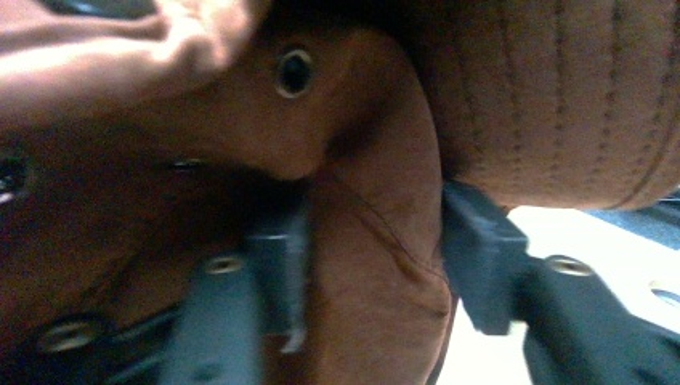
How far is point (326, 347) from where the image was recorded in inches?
3.68

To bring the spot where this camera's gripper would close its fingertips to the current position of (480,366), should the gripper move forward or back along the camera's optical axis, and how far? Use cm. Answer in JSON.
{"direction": "forward", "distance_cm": 19.8}

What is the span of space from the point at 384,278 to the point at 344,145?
0.122 feet

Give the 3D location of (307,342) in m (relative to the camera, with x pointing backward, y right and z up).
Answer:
(-0.090, -0.008, -0.039)

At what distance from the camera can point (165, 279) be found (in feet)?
0.26

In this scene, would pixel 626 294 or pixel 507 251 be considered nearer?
pixel 507 251

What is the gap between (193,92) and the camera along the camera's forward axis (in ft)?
0.20

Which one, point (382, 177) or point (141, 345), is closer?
point (141, 345)

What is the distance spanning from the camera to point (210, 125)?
66mm

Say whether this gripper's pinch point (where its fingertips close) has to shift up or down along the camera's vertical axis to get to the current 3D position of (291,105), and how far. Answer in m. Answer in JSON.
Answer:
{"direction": "up", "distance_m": 0.024}

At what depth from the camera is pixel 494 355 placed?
1.047 ft

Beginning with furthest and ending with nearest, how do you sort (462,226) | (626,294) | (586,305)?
(626,294), (462,226), (586,305)

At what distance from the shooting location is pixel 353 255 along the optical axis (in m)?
0.09

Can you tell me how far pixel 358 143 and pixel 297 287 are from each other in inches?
1.36

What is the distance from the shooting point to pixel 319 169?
0.274ft

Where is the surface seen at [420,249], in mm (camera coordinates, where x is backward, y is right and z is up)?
(-90, 21, -15)

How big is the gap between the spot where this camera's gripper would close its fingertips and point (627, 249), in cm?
49.4

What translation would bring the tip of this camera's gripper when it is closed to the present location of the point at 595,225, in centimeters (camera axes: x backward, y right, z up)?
(-38.0, 35.6, -4.1)

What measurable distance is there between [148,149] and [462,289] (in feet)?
0.25

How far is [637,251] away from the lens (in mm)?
440

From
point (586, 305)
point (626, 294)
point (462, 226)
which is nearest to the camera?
point (586, 305)

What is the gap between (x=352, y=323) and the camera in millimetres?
94

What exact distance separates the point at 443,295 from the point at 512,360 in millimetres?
281

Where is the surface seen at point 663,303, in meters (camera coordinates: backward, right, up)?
(-0.365, 0.341, -0.118)

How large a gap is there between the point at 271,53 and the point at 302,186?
0.03 metres

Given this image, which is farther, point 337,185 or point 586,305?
point 337,185

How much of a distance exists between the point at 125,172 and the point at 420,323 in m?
0.09
